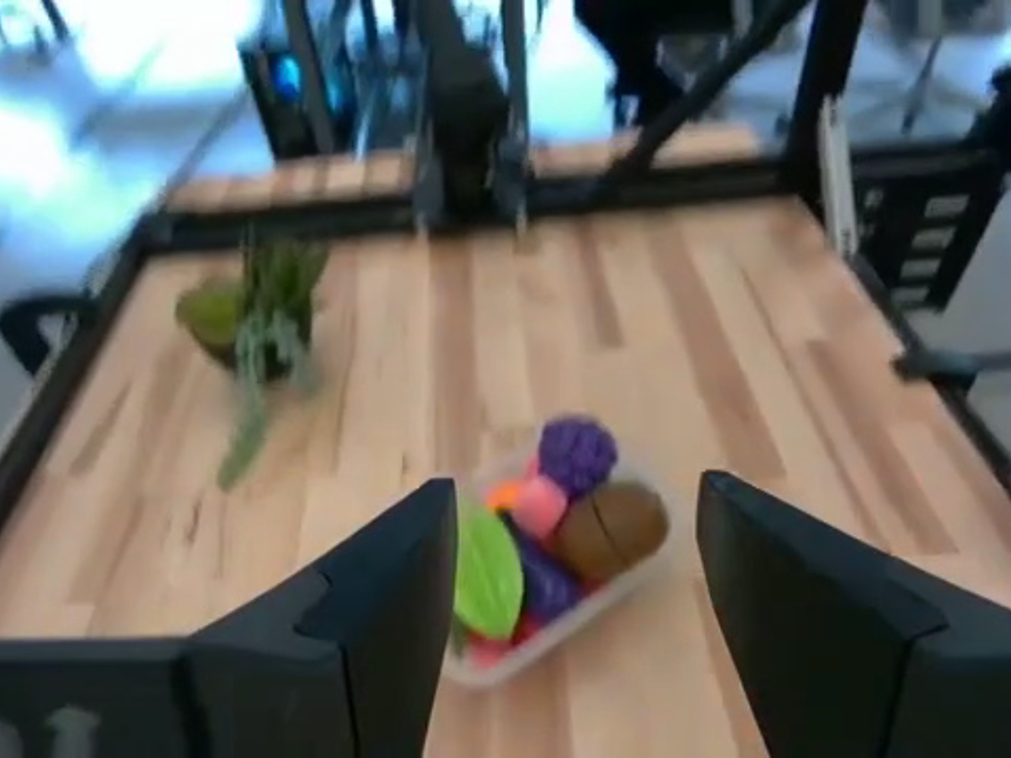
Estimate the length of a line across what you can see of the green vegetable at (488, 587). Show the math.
True size ~ 6.8 cm
Opposite edges: (488, 510), (488, 636)
Apparent size = 636 - 510 = 126 px
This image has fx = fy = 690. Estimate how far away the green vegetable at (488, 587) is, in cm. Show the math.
Distance from the camera = focal length * true size / apparent size = 690 * 6.8 / 126 = 37.2 cm
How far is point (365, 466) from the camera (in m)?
0.53
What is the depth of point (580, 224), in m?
0.75
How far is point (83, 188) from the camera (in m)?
2.80
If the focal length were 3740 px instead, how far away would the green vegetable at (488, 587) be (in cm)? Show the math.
Distance from the camera = focal length * true size / apparent size = 3740 * 6.8 / 126 = 201.8 cm
